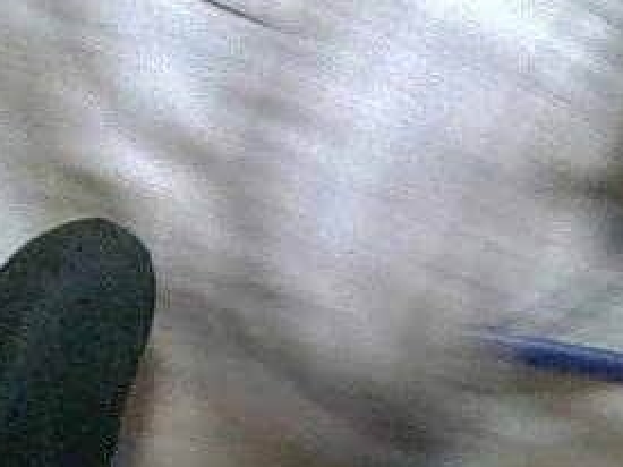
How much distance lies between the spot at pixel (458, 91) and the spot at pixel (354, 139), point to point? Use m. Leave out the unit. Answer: 0.013
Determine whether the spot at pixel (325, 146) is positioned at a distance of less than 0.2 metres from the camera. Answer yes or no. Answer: Yes.
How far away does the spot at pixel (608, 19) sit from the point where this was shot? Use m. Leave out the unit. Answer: 0.106
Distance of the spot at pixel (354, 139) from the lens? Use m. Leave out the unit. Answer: 0.103
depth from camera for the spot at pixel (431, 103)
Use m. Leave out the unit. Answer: 0.102
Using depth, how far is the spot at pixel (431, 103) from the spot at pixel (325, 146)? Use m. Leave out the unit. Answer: 0.013
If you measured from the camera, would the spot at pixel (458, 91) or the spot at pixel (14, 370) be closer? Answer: spot at pixel (14, 370)
